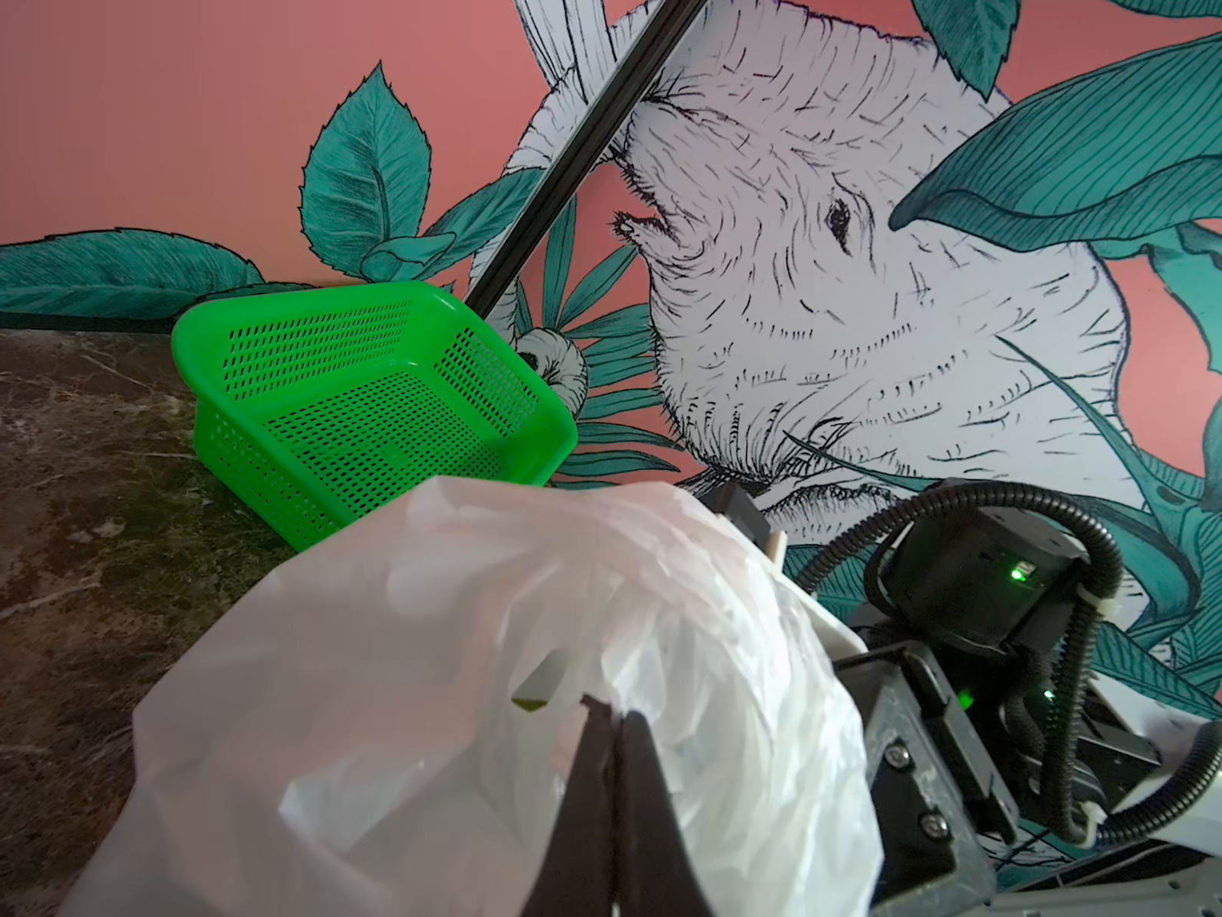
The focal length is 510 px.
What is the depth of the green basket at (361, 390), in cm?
54.5
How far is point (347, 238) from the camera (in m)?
0.573
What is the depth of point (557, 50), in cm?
58.9
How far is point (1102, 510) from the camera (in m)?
0.543
